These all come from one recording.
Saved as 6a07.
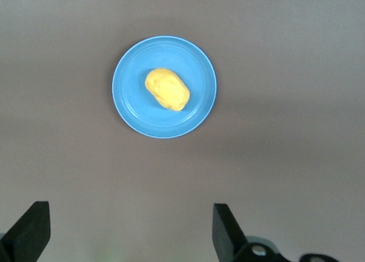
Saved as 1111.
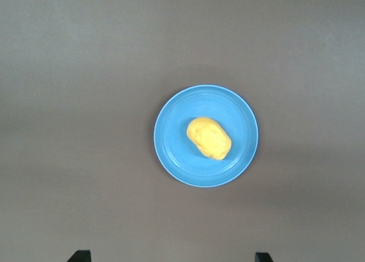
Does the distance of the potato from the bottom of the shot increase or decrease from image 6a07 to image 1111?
decrease
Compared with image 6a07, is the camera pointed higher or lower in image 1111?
higher
